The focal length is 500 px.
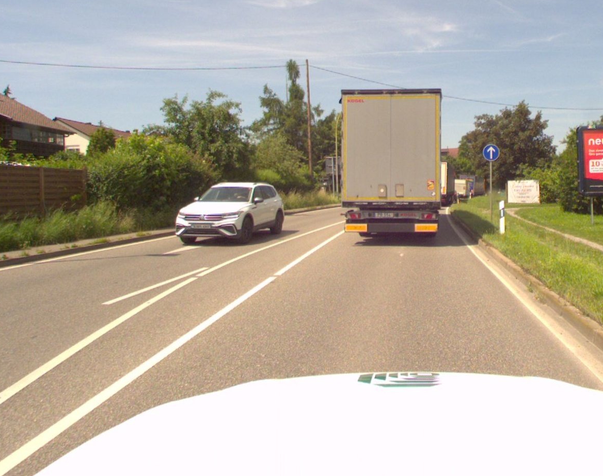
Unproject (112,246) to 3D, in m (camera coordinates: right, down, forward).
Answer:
(-4.72, 0.14, 14.27)

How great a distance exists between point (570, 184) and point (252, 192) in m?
17.7

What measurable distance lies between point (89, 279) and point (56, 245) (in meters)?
5.40

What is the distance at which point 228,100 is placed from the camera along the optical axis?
2612cm

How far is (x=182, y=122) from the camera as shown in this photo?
26.2m

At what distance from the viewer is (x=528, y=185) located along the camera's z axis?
36023 mm

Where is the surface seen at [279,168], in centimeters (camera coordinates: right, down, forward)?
(-122, -472, 3456)

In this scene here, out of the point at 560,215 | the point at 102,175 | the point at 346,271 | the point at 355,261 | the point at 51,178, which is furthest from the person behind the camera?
the point at 560,215

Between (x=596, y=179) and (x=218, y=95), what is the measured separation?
1887 centimetres

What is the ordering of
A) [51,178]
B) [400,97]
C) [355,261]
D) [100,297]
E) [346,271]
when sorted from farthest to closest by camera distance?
1. [51,178]
2. [400,97]
3. [355,261]
4. [346,271]
5. [100,297]

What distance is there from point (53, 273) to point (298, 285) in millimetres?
4751

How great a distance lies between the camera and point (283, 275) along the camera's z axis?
8897 millimetres

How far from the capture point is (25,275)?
10058 millimetres

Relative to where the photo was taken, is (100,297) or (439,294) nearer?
(439,294)

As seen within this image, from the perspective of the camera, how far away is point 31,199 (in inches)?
594

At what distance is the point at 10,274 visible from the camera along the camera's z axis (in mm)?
10083

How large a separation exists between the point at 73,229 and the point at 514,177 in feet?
117

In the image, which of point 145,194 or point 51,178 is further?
point 145,194

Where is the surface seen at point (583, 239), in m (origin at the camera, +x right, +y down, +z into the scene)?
(9.50, 0.11, 15.54)

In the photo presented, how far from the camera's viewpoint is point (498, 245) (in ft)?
33.5

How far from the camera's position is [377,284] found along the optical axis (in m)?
7.82

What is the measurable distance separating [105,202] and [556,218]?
1913 cm

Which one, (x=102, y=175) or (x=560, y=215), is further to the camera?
(x=560, y=215)
